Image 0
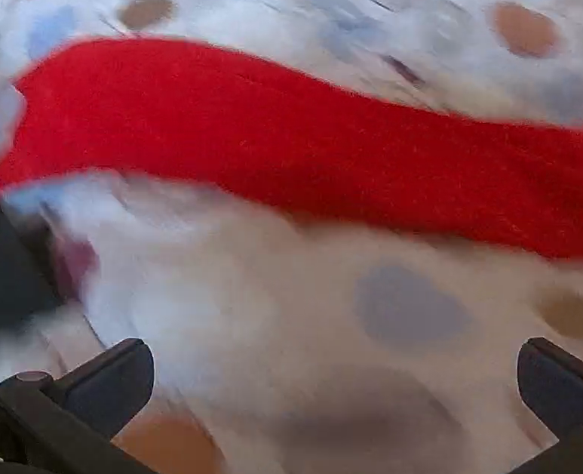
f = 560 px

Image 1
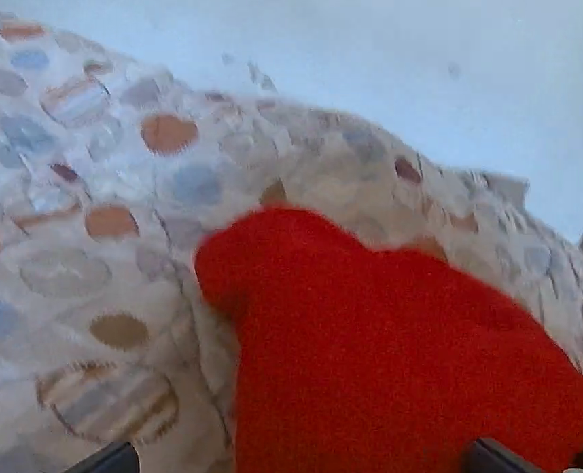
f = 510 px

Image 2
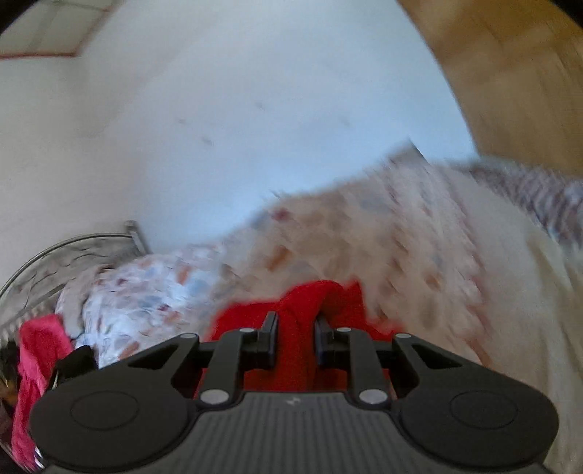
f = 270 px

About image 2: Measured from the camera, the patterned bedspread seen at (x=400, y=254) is thirty-eight centimetres away.
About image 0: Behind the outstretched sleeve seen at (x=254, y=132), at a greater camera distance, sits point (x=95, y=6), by six centimetres.
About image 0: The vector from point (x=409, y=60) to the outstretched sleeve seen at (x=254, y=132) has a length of nineteen centimetres.
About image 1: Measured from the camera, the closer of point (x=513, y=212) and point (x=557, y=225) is point (x=513, y=212).
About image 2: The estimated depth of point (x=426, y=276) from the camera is twenty-nine centimetres.
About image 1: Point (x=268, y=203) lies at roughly fifty-four centimetres from the camera.
